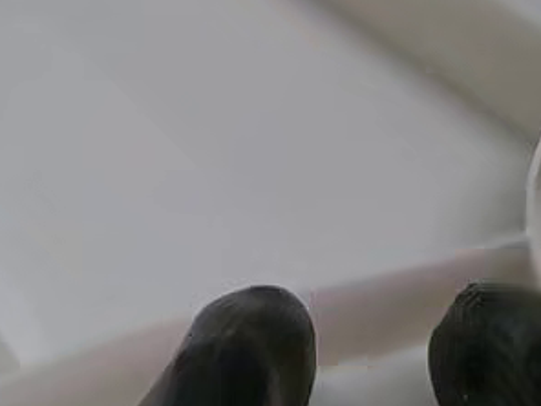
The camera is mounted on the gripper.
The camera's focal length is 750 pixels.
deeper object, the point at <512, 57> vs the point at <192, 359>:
The point at <512, 57>.
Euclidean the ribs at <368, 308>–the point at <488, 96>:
1.9 inches.
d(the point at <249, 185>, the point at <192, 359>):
3.0 inches.
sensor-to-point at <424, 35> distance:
6.0 inches.
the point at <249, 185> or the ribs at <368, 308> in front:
The ribs at <368, 308>.
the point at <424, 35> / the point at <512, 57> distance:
0.9 inches.
